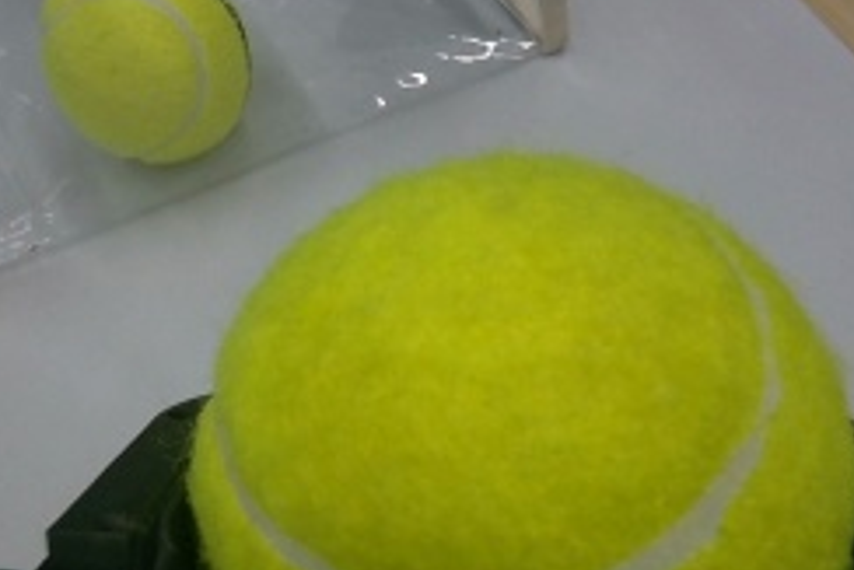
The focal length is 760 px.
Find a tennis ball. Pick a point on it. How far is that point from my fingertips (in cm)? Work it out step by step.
Where the fingertips would meet: pixel (492, 442), depth ≈ 11.2 cm
Tennis ball: pixel (141, 36), depth ≈ 22.6 cm
Ahead = object depth - fingertip depth = 22.6 - 11.2 = 11.4 cm
Right of the fingertips ≈ -9.6 cm
Down from the fingertips ≈ -11.5 cm
Distance = √(ahead² + right² + down²) = √(11.4² + (-9.6)² + (-11.5)²) = 18.8 cm
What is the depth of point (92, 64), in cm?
22.8
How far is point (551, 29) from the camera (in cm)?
29.5
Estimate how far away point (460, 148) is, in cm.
28.4
